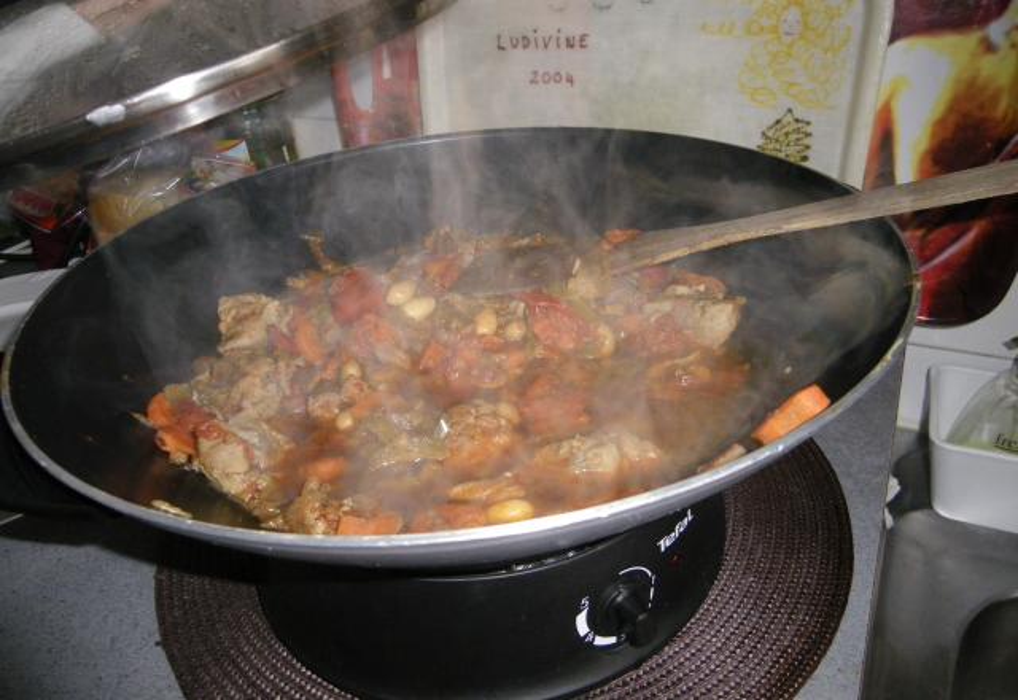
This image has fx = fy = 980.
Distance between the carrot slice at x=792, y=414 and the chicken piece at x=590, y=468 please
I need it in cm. 8.2 cm.
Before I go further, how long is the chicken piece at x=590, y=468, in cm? 5.9 cm.
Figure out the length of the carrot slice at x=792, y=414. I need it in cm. 3.1 cm.
